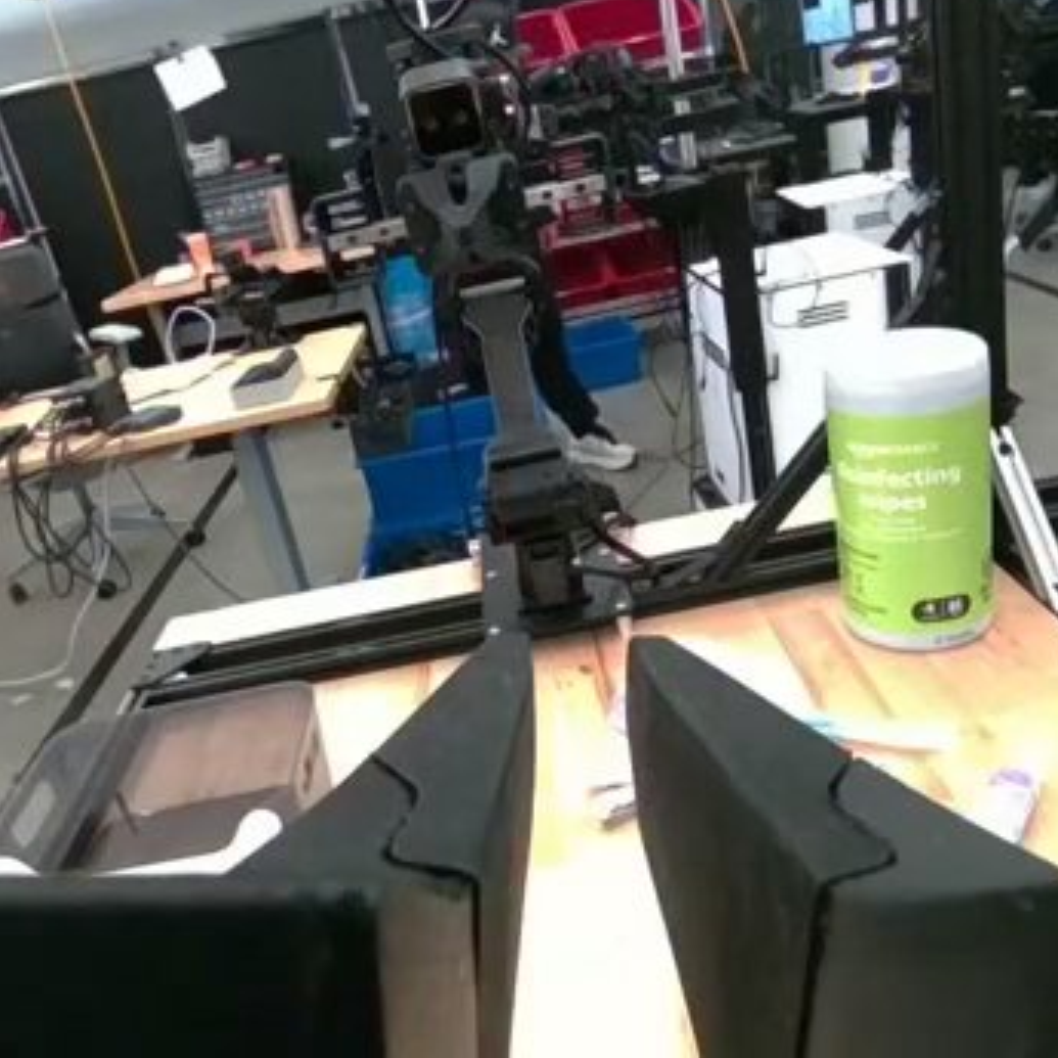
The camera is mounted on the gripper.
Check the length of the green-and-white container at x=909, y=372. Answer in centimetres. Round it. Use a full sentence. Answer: Tip to tip, the green-and-white container at x=909, y=372 measures about 22 centimetres.
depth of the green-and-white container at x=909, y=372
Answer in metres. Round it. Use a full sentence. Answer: The estimated depth of the green-and-white container at x=909, y=372 from the camera is 0.64 metres.
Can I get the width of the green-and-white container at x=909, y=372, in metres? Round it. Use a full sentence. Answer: Side to side, the width of the green-and-white container at x=909, y=372 is about 0.10 metres.
